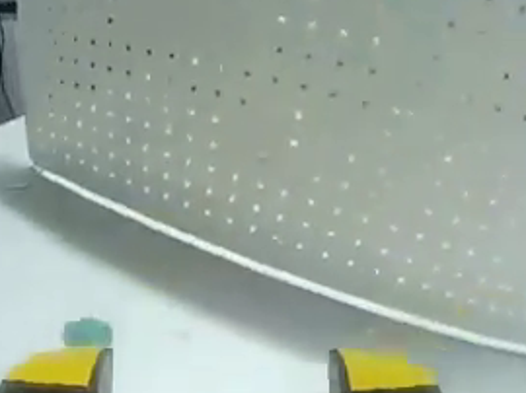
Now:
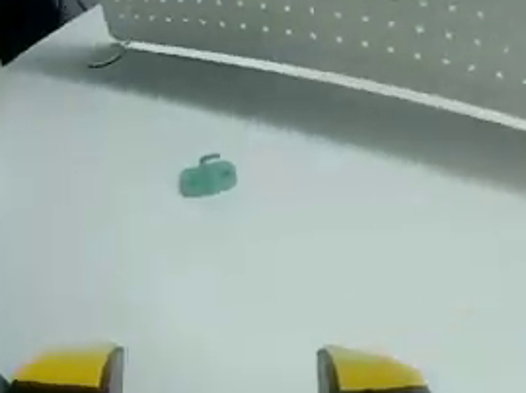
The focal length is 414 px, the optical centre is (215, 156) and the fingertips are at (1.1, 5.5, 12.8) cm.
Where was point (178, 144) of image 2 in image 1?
[63, 292]
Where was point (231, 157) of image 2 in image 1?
[110, 319]
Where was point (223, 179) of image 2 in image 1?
[98, 338]
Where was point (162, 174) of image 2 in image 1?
[46, 319]
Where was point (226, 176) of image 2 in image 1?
[103, 335]
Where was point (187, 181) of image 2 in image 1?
[69, 334]
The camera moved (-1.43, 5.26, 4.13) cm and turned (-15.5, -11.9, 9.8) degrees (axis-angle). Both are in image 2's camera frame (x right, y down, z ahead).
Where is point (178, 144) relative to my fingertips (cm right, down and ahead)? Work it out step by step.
In image 1: (63, 292)
Lens distortion: too large to triangulate
Depth ≈ 36.9 cm
Right of the camera = (x - centre x) × depth / focal length = (178 - 215) × 36.9 / 414 = -3.3 cm
Down from the camera = (y - centre y) × depth / focal length = (144 - 156) × 36.9 / 414 = -1.1 cm
From the fingertips = (right, down, depth) - fingertips = (-3.3, -1.1, 36.9) - (1.1, 5.5, 12.8) = (-4.4, -6.6, 24.1) cm
If I closed now, would that point be between the fingertips? no
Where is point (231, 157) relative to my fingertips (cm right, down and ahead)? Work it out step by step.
In image 1: (110, 319)
Lens distortion: too large to triangulate
Depth ≈ 34.5 cm
Right of the camera = (x - centre x) × depth / focal length = (231 - 215) × 34.5 / 414 = 1.3 cm
Down from the camera = (y - centre y) × depth / focal length = (157 - 156) × 34.5 / 414 = 0.1 cm
From the fingertips = (right, down, depth) - fingertips = (1.3, 0.1, 34.5) - (1.1, 5.5, 12.8) = (0.2, -5.4, 21.7) cm
If I closed now, would that point be between the fingertips? no
